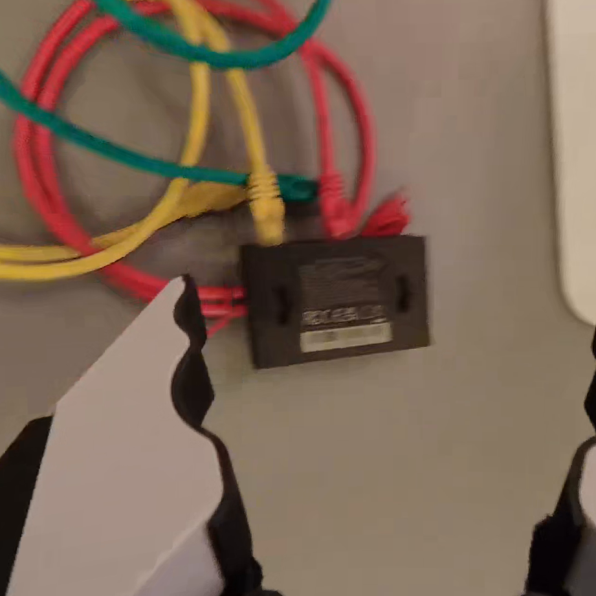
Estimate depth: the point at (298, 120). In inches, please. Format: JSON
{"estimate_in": 10.5}

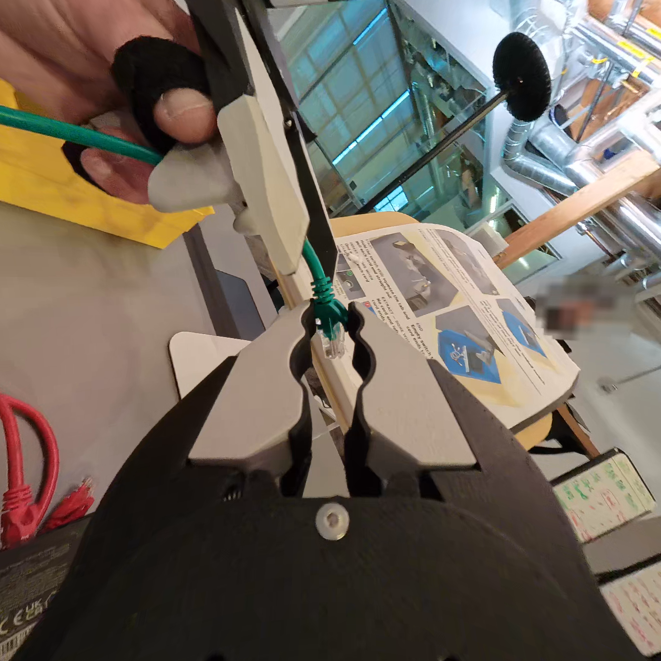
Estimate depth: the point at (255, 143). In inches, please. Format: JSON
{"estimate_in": 3.6}

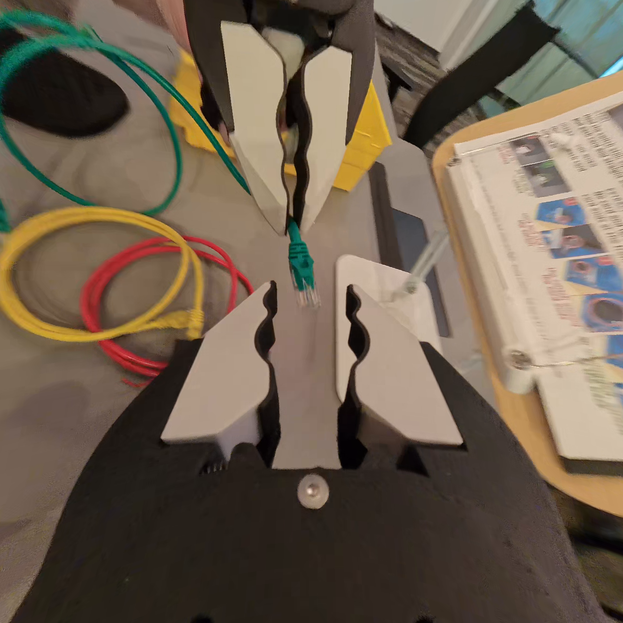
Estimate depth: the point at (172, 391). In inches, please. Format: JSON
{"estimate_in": 2.9}

